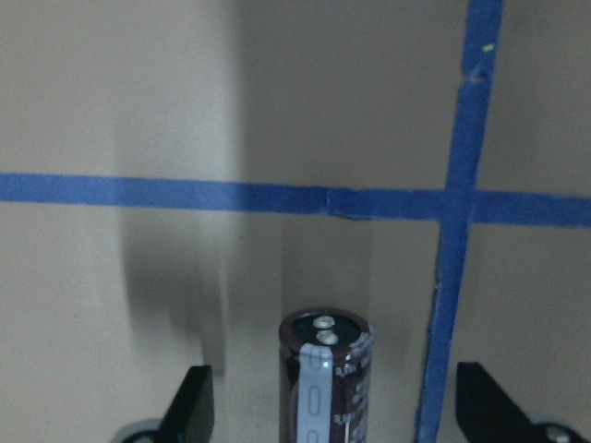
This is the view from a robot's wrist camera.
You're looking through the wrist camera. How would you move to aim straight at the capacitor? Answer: Left 0.4 cm, up 2.5 cm
